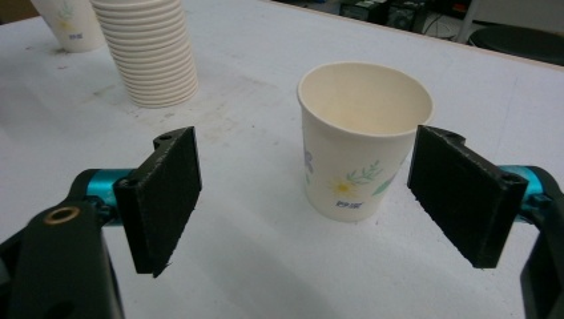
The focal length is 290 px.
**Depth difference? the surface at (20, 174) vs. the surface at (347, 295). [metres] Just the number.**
0.06

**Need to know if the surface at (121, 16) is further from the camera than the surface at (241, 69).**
no

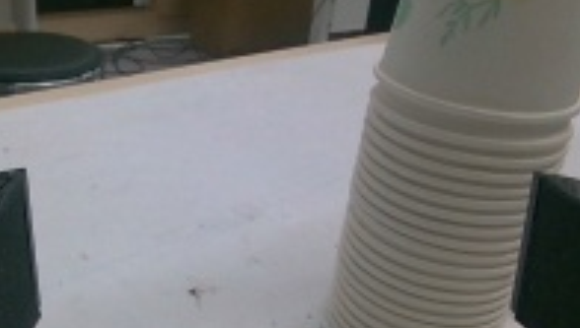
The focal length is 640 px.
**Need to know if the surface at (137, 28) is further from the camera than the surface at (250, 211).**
yes

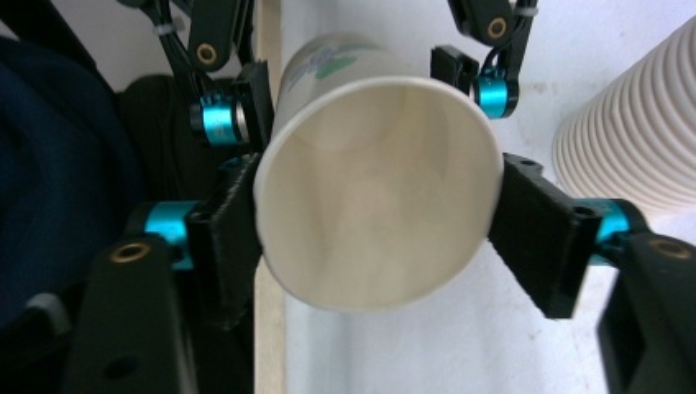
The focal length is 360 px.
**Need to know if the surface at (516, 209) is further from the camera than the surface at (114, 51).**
no

